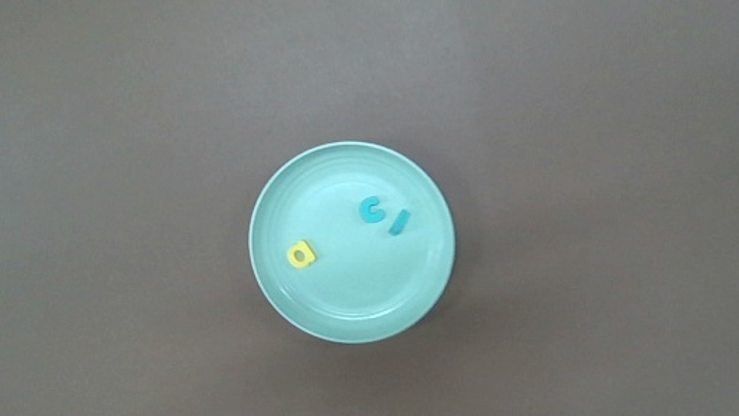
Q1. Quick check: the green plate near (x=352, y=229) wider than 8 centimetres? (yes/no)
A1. yes

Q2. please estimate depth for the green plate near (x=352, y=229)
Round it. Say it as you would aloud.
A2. fifty-five centimetres

